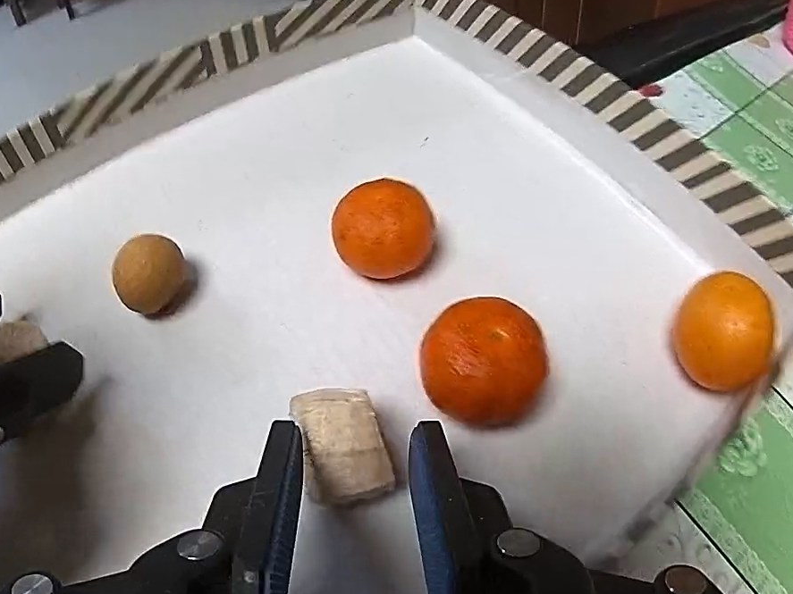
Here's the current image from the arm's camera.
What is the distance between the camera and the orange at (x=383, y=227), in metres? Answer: about 0.156 metres
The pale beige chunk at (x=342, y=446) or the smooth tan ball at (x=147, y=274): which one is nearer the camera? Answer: the pale beige chunk
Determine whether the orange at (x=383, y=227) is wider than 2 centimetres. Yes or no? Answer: yes
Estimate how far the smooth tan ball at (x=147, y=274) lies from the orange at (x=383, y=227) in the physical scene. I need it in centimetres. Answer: about 7.1 centimetres
